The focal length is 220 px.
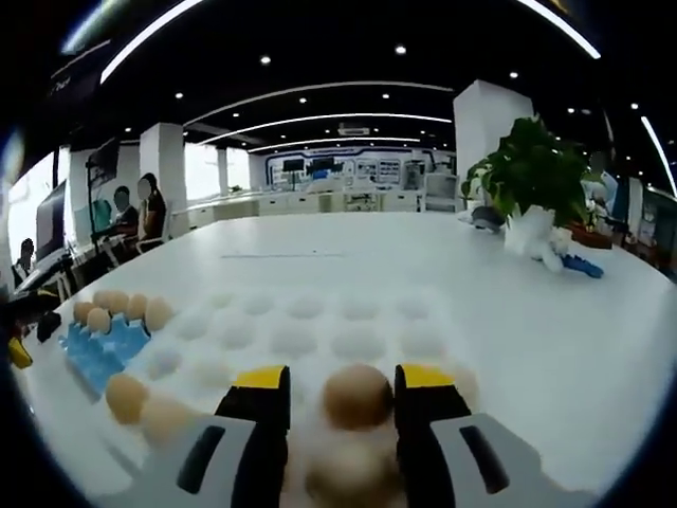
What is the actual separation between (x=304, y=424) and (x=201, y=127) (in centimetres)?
623.3

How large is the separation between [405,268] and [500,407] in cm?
29.9

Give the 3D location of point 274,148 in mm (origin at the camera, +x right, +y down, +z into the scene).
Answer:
(-1970, -3324, 5690)

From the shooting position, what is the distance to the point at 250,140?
544.5 cm

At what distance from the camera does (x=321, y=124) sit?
5.485 m

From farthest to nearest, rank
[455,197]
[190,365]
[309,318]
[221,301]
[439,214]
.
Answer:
[455,197], [439,214], [221,301], [309,318], [190,365]

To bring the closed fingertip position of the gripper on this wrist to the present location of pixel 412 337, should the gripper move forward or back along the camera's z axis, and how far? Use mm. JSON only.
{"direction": "forward", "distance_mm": 45}

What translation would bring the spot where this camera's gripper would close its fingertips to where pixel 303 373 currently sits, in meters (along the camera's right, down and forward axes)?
(-0.039, 0.022, 0.014)

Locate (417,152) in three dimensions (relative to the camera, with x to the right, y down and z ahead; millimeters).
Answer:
(2193, -3214, 5708)

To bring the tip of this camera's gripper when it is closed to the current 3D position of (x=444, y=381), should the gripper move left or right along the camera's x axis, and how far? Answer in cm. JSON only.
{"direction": "right", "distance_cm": 3.5}

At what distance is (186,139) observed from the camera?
3.890 m

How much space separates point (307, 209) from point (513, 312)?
2663 millimetres

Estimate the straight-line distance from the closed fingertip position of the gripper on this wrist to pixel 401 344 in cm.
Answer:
5.3

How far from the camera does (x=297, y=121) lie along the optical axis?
4.745 metres

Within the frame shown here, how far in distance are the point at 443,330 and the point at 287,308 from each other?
0.154 m

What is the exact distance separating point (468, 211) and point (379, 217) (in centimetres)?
39.1

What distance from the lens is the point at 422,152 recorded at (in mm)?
5701

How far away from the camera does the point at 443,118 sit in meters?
4.221

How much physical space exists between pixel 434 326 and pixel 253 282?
292 millimetres

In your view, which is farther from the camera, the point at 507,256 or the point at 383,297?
the point at 507,256

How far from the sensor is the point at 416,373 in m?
0.092

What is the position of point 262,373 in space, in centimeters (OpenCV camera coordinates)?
(-3.6, 5.0, 8.8)

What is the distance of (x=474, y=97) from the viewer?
2242mm

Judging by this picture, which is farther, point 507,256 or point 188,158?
point 188,158

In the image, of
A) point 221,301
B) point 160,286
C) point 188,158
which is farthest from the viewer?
point 188,158

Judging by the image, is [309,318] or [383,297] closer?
[309,318]

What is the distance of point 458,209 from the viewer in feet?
8.650
